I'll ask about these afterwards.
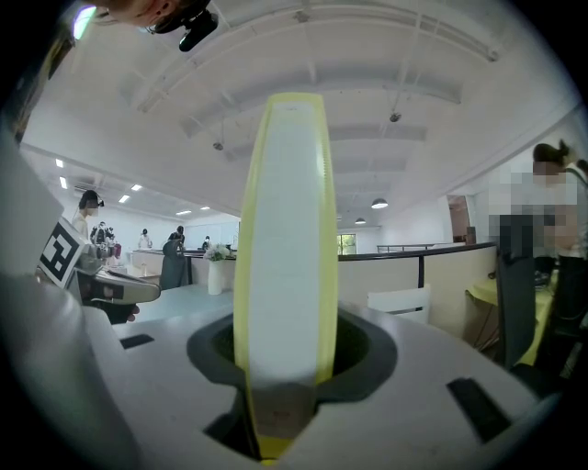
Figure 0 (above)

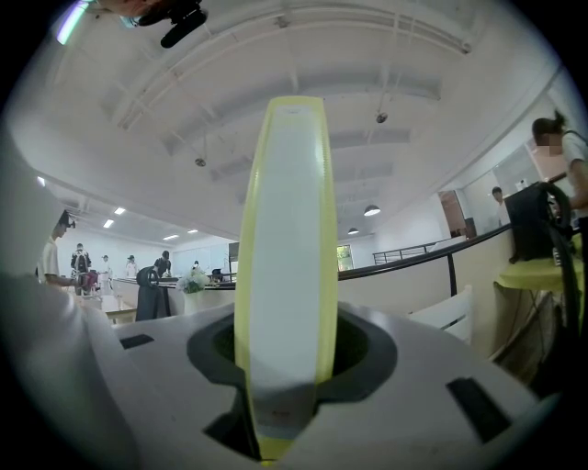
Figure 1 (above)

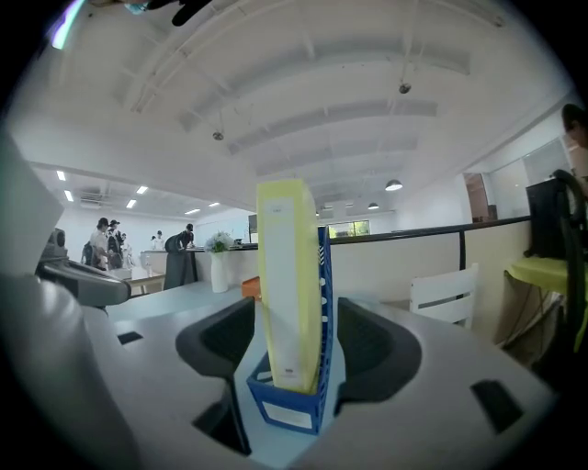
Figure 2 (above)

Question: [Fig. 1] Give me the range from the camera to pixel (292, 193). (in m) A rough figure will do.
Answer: Looks like 0.07 m.

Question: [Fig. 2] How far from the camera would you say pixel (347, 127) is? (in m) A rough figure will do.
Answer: I'd estimate 2.76 m.

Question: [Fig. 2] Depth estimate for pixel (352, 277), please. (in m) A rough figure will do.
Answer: I'd say 0.63 m.

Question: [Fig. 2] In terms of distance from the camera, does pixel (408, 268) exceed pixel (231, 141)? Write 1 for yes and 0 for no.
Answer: 0

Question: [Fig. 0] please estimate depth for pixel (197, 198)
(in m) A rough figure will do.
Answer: That's 3.12 m.

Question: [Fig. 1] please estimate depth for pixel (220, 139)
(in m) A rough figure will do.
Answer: Looks like 2.24 m.

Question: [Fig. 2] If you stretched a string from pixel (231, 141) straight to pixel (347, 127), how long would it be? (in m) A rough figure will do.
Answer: Around 2.86 m.

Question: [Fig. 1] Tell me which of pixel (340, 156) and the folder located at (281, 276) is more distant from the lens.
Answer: Pixel (340, 156), I'd say.

